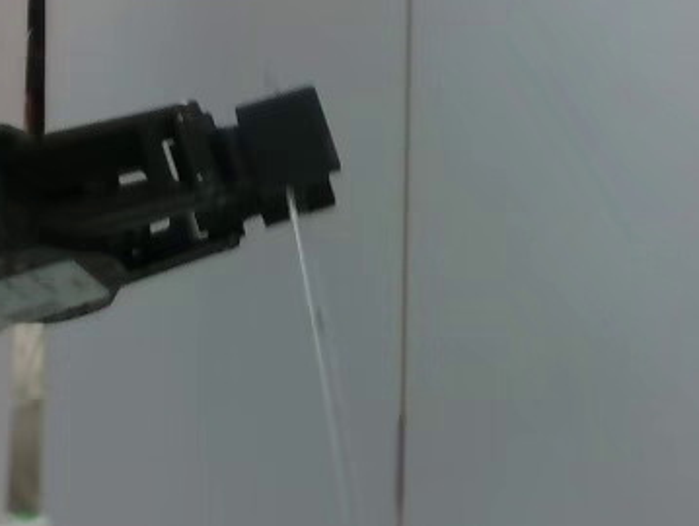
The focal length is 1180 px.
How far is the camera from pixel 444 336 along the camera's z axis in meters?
0.609

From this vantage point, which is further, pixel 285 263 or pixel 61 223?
pixel 285 263

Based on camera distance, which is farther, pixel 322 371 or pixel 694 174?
pixel 322 371

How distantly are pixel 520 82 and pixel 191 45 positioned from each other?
0.279 meters

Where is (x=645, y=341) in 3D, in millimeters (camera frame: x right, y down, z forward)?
(132, 35, 521)

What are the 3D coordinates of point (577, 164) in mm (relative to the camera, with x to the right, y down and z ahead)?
(107, -46, 554)

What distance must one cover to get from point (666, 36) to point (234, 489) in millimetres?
385

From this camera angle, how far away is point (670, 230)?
1.692 feet

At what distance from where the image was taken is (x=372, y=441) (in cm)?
64.4

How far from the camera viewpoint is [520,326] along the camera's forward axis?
57.3 centimetres

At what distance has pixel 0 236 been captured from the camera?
0.578 feet

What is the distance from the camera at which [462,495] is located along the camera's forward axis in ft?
1.943

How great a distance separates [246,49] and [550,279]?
0.911 ft

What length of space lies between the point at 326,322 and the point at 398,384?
2.71 inches

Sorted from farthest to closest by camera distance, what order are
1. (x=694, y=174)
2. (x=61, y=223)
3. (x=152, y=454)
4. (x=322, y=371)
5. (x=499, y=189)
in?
(x=152, y=454)
(x=322, y=371)
(x=499, y=189)
(x=694, y=174)
(x=61, y=223)

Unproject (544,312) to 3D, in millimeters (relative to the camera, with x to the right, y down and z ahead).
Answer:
(94, 24, 563)

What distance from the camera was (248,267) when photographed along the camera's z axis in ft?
2.418

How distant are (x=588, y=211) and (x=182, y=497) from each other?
365 mm

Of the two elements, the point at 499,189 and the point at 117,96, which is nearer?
the point at 499,189

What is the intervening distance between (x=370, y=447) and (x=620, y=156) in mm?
216

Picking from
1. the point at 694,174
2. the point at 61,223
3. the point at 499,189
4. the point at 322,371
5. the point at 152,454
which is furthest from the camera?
the point at 152,454

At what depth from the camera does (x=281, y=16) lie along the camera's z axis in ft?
2.348

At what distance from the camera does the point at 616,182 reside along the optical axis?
1.765ft
